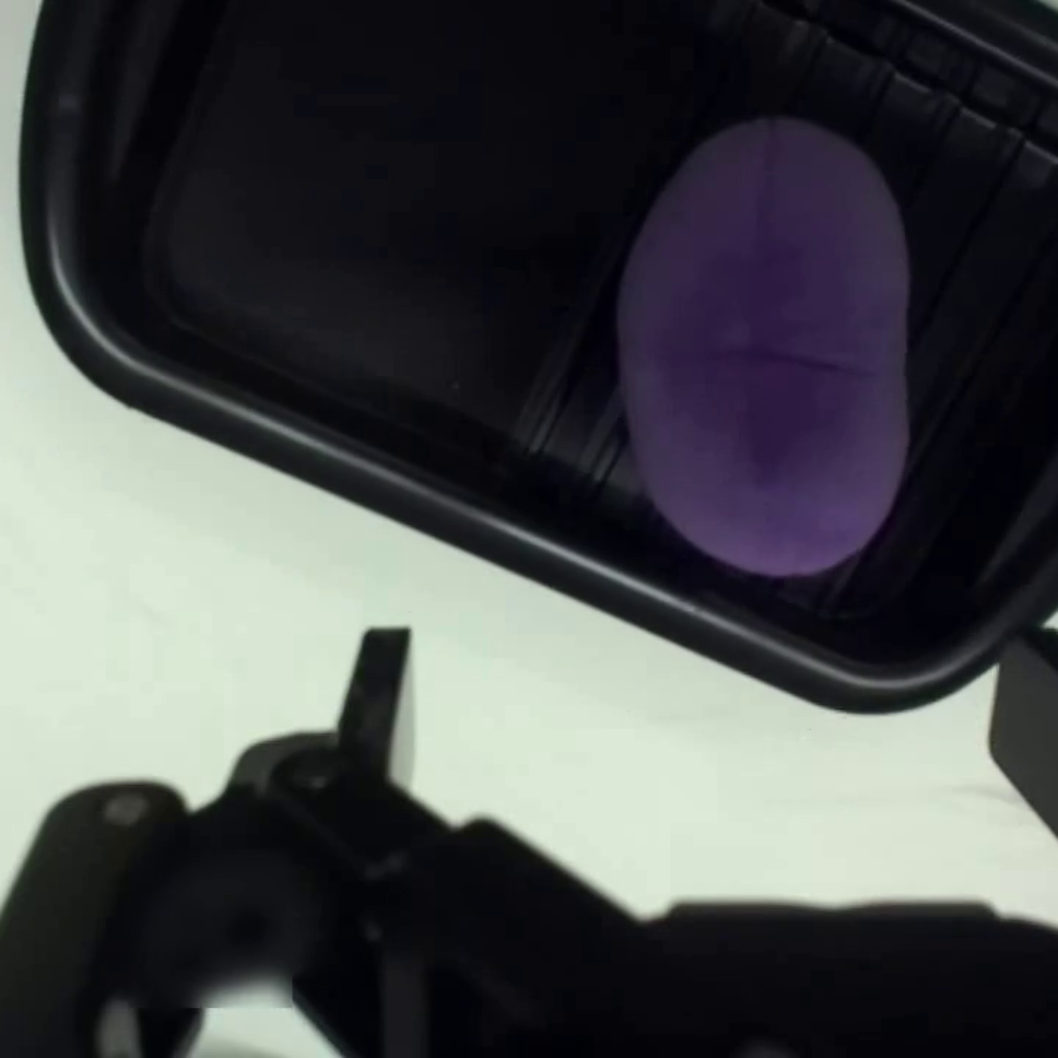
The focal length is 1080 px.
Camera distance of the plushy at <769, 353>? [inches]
About 7.6 inches.
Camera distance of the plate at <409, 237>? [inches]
About 9.9 inches.
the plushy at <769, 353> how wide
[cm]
It's about 5.3 centimetres across.
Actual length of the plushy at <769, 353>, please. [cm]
Estimated 8.6 centimetres.
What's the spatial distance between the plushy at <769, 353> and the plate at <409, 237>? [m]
Just about 0.098 metres.
